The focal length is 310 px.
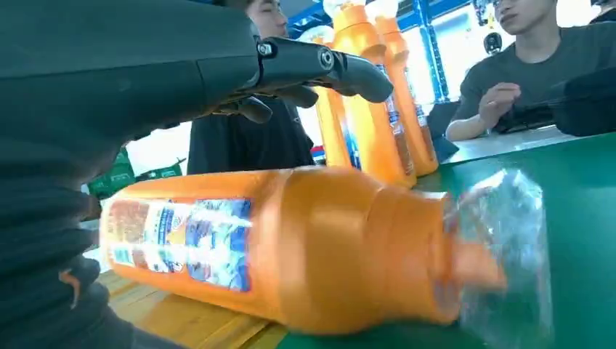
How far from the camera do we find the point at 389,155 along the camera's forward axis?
470mm

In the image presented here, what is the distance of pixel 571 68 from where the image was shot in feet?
3.041

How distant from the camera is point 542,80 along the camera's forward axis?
0.961 m

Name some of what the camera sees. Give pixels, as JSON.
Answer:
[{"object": "bottle", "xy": [291, 246]}]
